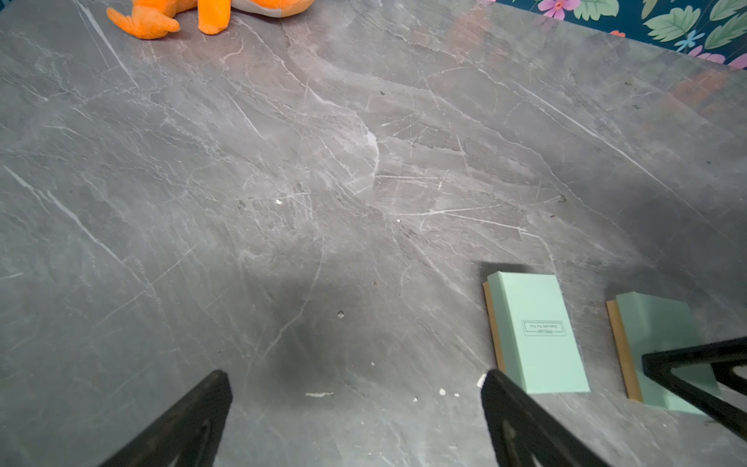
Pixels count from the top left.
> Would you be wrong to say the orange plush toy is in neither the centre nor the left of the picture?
Yes
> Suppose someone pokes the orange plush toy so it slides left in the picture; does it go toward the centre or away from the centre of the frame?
Away from the centre
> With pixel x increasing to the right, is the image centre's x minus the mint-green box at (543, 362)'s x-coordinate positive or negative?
Negative
